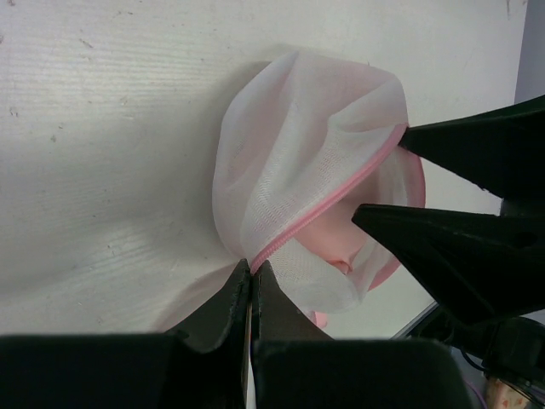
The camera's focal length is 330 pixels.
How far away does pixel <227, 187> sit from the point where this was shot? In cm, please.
Around 18.5 cm.
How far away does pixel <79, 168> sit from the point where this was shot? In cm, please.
Around 16.9 cm.
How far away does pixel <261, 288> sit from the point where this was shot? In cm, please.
Around 10.4 cm.
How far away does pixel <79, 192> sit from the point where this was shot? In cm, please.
Around 17.1 cm.
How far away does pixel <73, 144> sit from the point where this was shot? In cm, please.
Around 16.6 cm.
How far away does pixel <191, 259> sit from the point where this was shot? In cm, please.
Around 22.1 cm.
